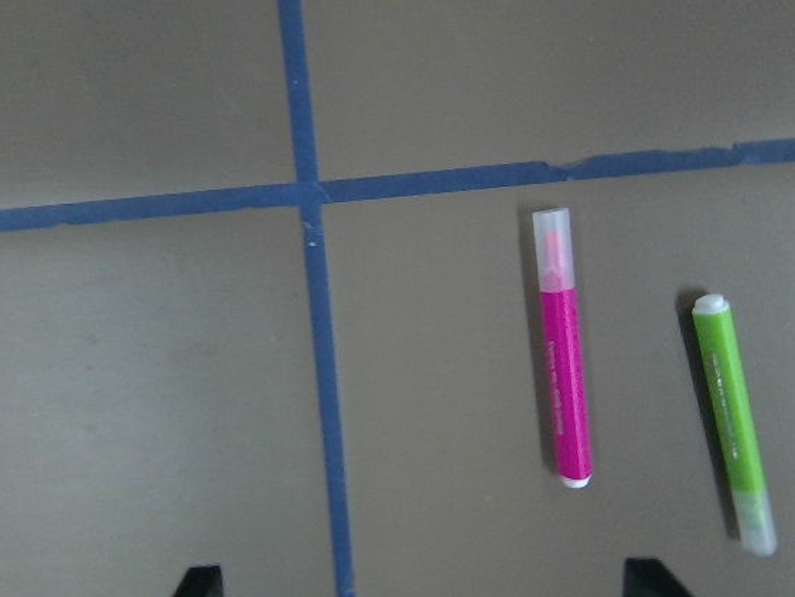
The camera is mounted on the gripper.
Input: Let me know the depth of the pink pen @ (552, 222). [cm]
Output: It's 29.0 cm away.
